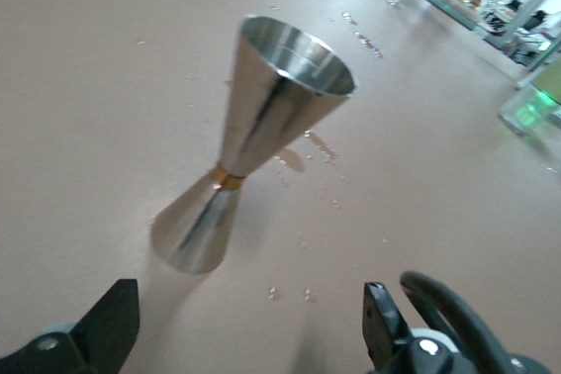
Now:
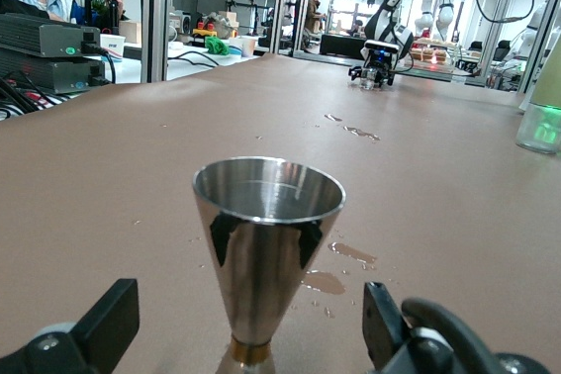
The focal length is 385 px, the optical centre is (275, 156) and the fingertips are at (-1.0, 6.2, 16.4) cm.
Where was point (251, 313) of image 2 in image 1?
[242, 149]
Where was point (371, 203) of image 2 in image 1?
[353, 111]
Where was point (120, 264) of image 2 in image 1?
[118, 74]
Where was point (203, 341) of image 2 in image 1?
[178, 163]
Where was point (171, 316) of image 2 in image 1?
[155, 134]
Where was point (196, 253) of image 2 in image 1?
[188, 92]
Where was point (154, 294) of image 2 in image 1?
[144, 112]
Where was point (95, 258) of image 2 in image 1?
[97, 60]
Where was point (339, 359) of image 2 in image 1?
[282, 217]
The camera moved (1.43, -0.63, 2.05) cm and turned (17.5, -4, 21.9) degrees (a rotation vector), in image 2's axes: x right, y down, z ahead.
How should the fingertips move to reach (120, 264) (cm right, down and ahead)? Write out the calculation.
Match in image 1: (118, 74)
Lens distortion: small
Without the rotation = (118, 74) rotated by (-17.5, 4, -21.9) degrees = (151, 249)
Parallax in x = 151 - 120 = 31 px
Pixels from centre = 151 - 275 = -124 px
Depth = (focal length * move right - pixels from centre * move ahead) / parallax = (385 * 1.43 - (-124) * 2.05) / 31 = (550.55 - (-254.2)) / 31 = 804.75 / 31 = 26.0 cm
Right of the camera: about -10.6 cm
Down from the camera: about 7.4 cm
From the fingertips = (right, down, depth) - fingertips = (-10.6, 7.4, 26.0) - (-1.0, 6.2, 16.4) = (-9.6, 1.2, 9.6) cm
Is that point where the fingertips would close? no
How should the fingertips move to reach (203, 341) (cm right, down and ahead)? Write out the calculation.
Match in image 1: (178, 163)
Lens distortion: small
Without the rotation = (178, 163) rotated by (-17.5, 4, -21.9) degrees = (233, 315)
Parallax in x = 233 - 203 = 30 px
Pixels from centre = 233 - 275 = -42 px
Depth = (focal length * move right - pixels from centre * move ahead) / parallax = (385 * 1.43 - (-42) * 2.05) / 30 = (550.55 - (-86.1)) / 30 = 636.65 / 30 = 21.2 cm
Right of the camera = (x - centre x) * depth / focal length = (203 - 275) * 21.2 / 385 = -4.0 cm
Down from the camera = (y - centre y) * depth / focal length = (341 - 156) * 21.2 / 385 = 10.2 cm
From the fingertips = (right, down, depth) - fingertips = (-4.0, 10.2, 21.2) - (-1.0, 6.2, 16.4) = (-3.0, 4.0, 4.8) cm
Is that point where the fingertips would close? no
